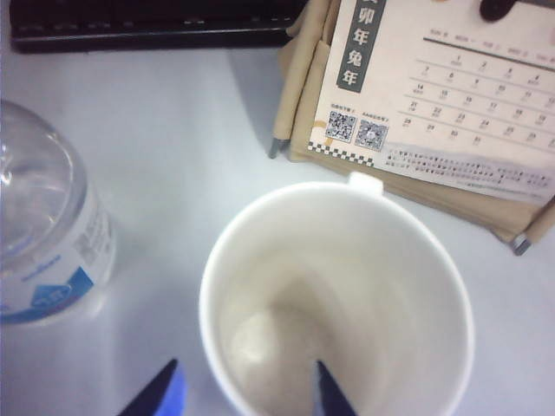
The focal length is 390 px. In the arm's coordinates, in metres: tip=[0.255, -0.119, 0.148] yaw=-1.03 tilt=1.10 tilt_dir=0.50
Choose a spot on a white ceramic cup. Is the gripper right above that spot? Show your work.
White ceramic cup: at (348, 286)
Spot straight below the gripper: (245, 375)
Error right in the picture ~ 0.045 m
Error up in the picture ~ 0.051 m
Picture right, in the arm's axes = (cos(yaw), sin(yaw)) = (cos(-1.03), sin(-1.03)) = (0.515, -0.857)
Picture up, in the arm's axes = (-sin(yaw), cos(yaw)) = (0.857, 0.515)
Move = error right * picture right + error up * picture up = 0.045 * (0.515, -0.857) + 0.051 * (0.857, 0.515) = (0.067, -0.012) m
New position = tip + move = (0.255, -0.119) + (0.067, -0.012) = (0.322, -0.131) m
Length of the move = sqrt(0.067**2 + (-0.012)**2) = 0.068 m
Lined up (within 0.02 m)? 0.068 >= 0.02, so no
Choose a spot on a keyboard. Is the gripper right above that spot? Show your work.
Keyboard: at (147, 26)
Spot straight below the gripper: (245, 375)
Error right in the picture ~ -0.096 m
Error up in the picture ~ 0.273 m
Picture right, in the arm's axes = (cos(yaw), sin(yaw)) = (cos(-1.03), sin(-1.03)) = (0.515, -0.857)
Picture up, in the arm's axes = (-sin(yaw), cos(yaw)) = (0.857, 0.515)
Move = error right * picture right + error up * picture up = -0.096 * (0.515, -0.857) + 0.273 * (0.857, 0.515) = (0.185, 0.223) m
New position = tip + move = (0.255, -0.119) + (0.185, 0.223) = (0.440, 0.104) m
Length of the move = sqrt(0.185**2 + 0.223**2) = 0.290 m
Lined up (within 0.02 m)? 0.290 >= 0.02, so no
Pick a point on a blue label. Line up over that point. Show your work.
Blue label: at (52, 295)
Spot straight below the gripper: (245, 375)
Error right in the picture ~ -0.095 m
Error up in the picture ~ 0.048 m
Picture right, in the arm's axes = (cos(yaw), sin(yaw)) = (cos(-1.03), sin(-1.03)) = (0.515, -0.857)
Picture up, in the arm's axes = (-sin(yaw), cos(yaw)) = (0.857, 0.515)
Move = error right * picture right + error up * picture up = -0.095 * (0.515, -0.857) + 0.048 * (0.857, 0.515) = (-0.008, 0.106) m
New position = tip + move = (0.255, -0.119) + (-0.008, 0.106) = (0.247, -0.013) m
Length of the move = sqrt((-0.008)**2 + 0.106**2) = 0.106 m
Already lined up (within 0.02 m)? 0.106 >= 0.02, so no
